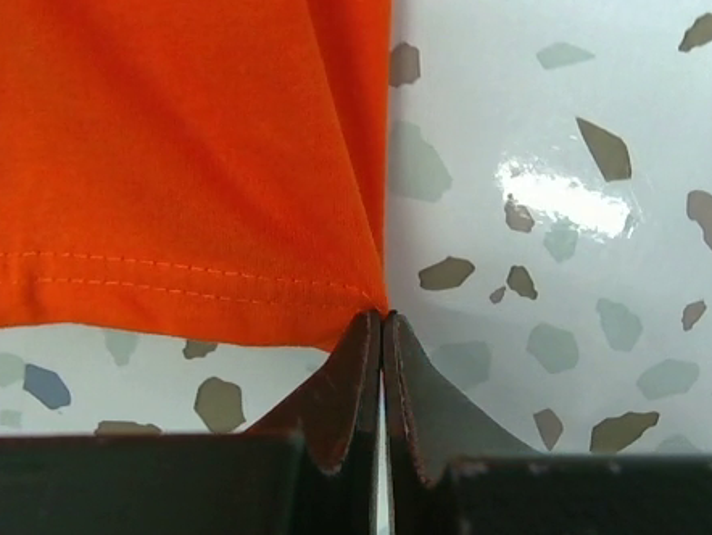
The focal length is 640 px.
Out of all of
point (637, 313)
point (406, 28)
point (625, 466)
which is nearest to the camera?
point (625, 466)

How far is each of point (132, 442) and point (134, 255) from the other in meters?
0.125

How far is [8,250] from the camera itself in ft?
0.508

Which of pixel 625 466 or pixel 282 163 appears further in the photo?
pixel 282 163

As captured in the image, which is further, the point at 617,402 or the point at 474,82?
the point at 617,402

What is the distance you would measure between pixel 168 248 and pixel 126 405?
5.7 centimetres

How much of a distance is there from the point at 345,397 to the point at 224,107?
7.5 cm

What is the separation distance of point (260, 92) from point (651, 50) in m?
0.085

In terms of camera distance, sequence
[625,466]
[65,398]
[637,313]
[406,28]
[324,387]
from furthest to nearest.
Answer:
[65,398] > [637,313] > [406,28] > [324,387] > [625,466]

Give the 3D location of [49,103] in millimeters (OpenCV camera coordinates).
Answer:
(-67, -36, 141)

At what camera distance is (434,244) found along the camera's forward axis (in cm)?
15.4

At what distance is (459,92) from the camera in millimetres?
139

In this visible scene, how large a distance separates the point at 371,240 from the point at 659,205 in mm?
68

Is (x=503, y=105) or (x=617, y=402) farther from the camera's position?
(x=617, y=402)

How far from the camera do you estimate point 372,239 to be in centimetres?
14.4

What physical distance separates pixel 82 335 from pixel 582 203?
134 millimetres

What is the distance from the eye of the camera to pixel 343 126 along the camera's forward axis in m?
0.138

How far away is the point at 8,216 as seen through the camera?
15.2 centimetres

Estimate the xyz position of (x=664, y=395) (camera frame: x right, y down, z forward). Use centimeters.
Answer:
(8.2, 3.4, 16.5)

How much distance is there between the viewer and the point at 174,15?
132 millimetres

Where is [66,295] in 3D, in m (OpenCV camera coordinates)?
(-0.070, 0.007, 0.157)

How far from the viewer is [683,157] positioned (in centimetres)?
13.9

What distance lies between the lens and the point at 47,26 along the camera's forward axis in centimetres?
13.5
